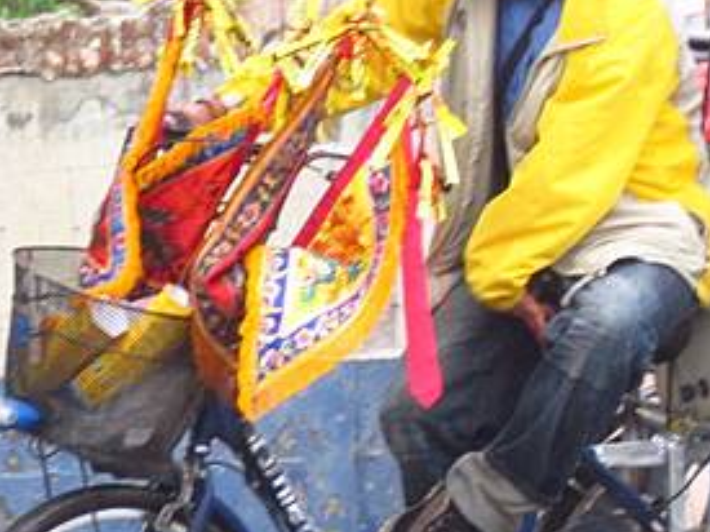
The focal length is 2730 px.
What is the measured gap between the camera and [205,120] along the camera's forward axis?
187 inches

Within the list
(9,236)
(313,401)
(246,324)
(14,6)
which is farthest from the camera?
(14,6)

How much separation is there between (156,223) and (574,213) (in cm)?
73

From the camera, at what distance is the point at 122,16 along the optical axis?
9.22m

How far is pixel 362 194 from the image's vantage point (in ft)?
15.1

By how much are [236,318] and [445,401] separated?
0.67m

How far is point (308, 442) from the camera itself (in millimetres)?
6339

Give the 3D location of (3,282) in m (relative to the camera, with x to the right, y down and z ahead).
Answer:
(-1.18, 0.06, 9.22)

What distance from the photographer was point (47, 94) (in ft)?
29.9

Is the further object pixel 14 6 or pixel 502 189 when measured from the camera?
pixel 14 6

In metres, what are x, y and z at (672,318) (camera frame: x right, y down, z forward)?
(0.57, 0.10, 4.92)

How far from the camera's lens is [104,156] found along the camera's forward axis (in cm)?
920

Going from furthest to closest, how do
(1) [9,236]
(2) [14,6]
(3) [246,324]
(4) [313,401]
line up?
(2) [14,6] > (1) [9,236] > (4) [313,401] > (3) [246,324]

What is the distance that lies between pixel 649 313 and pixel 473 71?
22.4 inches

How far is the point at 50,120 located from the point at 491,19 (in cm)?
431

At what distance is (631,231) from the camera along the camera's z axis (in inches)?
192

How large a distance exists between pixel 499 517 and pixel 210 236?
2.54 ft

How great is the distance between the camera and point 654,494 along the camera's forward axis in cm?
514

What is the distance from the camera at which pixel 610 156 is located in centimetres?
477

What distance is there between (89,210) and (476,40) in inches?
172

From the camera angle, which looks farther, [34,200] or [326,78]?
[34,200]

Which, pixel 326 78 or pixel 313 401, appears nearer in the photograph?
pixel 326 78

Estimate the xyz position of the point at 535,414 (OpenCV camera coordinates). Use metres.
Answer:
(0.32, 0.26, 4.84)
